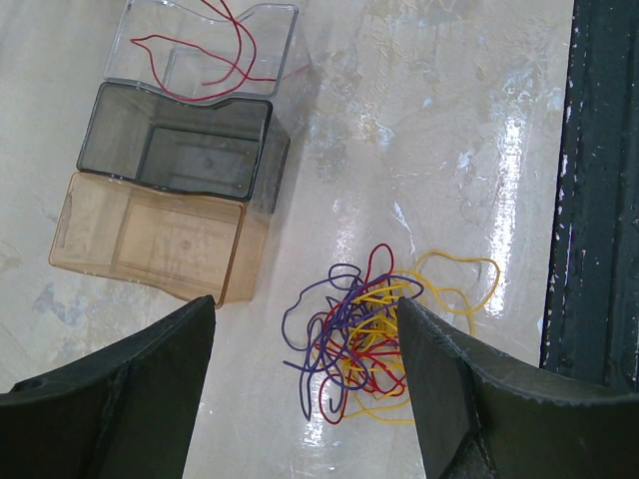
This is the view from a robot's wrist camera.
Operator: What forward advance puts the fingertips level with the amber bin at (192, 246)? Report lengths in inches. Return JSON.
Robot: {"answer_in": 6.2}
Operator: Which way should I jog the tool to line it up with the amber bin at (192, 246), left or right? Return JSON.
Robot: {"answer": "left"}
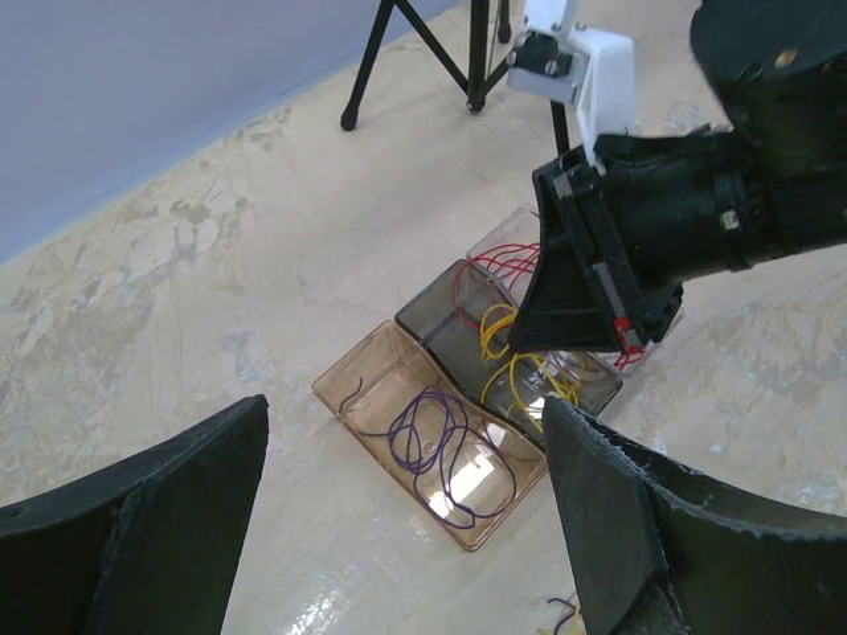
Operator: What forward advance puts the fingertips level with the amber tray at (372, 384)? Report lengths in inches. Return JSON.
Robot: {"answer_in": 6.8}
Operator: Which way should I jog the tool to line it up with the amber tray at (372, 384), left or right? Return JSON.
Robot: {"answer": "left"}
